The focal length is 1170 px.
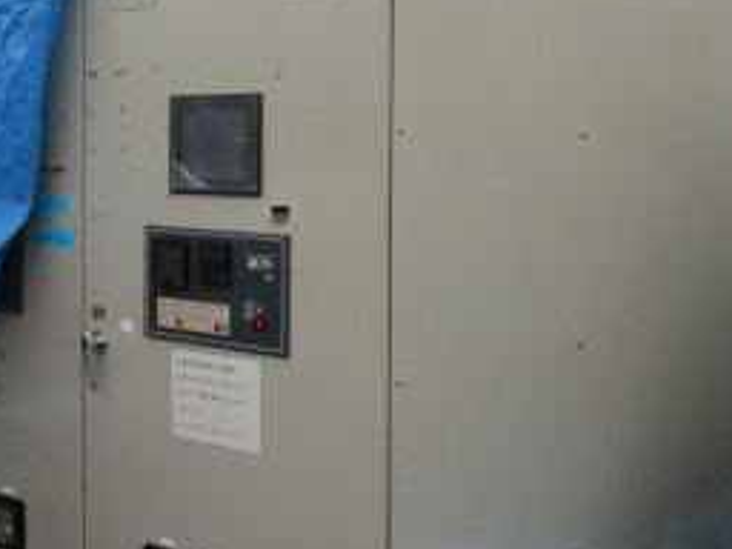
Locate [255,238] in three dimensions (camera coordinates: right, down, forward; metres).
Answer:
(-0.21, -0.07, 2.17)

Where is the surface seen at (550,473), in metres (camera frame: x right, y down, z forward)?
(0.37, 0.40, 2.38)

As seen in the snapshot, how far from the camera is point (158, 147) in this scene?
91.2 inches

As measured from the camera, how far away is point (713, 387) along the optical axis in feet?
9.59

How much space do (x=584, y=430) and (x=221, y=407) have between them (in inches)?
30.2

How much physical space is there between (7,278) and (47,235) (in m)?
0.17

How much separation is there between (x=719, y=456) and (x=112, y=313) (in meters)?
1.55

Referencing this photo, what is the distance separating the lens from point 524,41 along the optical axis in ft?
7.22

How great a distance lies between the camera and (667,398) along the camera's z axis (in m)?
2.75

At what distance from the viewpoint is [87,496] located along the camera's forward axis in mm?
2526

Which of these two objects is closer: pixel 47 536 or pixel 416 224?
pixel 416 224

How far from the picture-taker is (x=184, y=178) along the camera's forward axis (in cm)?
227

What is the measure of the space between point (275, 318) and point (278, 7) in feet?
1.86

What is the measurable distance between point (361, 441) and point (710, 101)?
4.39 feet

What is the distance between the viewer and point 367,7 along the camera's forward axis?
1957 mm

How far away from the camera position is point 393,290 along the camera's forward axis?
1988 millimetres

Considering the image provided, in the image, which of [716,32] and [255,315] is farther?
[716,32]

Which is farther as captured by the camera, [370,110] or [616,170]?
[616,170]

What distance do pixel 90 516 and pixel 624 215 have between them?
131cm

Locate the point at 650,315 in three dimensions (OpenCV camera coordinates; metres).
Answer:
(0.64, 0.09, 2.66)

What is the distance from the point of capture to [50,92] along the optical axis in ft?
8.30
